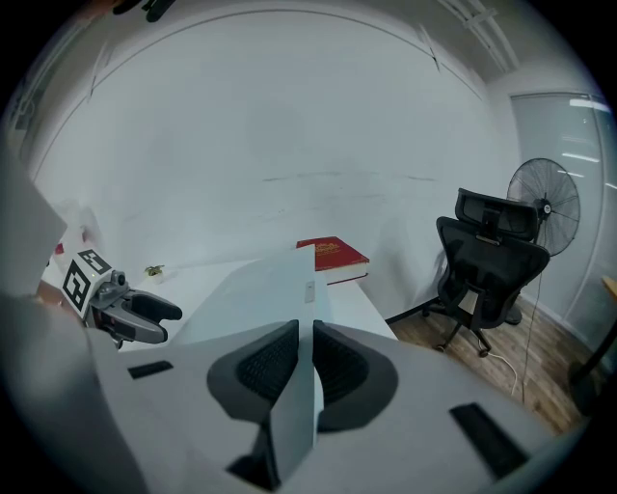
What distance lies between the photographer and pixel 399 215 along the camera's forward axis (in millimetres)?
697

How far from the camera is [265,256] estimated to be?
633 mm

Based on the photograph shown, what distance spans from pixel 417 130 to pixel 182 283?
1.336m

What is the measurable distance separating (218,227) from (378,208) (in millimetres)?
741

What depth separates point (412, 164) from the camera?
2.018 ft

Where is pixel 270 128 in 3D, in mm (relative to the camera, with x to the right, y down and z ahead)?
(-154, -475, 471)

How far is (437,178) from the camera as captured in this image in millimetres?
665

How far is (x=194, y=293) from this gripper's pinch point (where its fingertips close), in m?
0.483

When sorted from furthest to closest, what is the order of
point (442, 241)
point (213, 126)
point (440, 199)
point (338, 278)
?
point (440, 199), point (442, 241), point (213, 126), point (338, 278)

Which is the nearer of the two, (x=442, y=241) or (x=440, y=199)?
(x=442, y=241)

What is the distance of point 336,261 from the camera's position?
1.292 ft

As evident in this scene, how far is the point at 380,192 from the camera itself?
63.8 cm

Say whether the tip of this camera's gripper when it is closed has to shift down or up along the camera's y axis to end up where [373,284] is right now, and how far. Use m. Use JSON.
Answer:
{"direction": "down", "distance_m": 0.158}

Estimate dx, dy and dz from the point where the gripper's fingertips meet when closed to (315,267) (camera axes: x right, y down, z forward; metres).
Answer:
(0.024, -0.003, 0.269)

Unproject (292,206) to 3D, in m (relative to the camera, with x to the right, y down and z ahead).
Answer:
(-0.069, -0.174, 0.591)

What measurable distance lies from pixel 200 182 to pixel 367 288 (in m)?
0.999

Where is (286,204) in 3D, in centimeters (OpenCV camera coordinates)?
(-9.3, -18.4, 58.3)

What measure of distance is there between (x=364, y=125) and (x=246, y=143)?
522 millimetres

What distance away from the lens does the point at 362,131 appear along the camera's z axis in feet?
1.737

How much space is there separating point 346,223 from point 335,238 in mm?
124

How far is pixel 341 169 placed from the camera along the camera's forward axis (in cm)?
57.5

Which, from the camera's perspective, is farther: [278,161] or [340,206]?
[340,206]

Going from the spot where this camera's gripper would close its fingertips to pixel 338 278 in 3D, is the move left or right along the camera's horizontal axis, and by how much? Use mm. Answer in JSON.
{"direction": "right", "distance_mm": 86}

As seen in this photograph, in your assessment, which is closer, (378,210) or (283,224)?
(283,224)

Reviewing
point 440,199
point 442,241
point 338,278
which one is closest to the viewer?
point 338,278

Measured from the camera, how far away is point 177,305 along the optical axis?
1.114ft

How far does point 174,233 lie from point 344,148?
0.844 meters
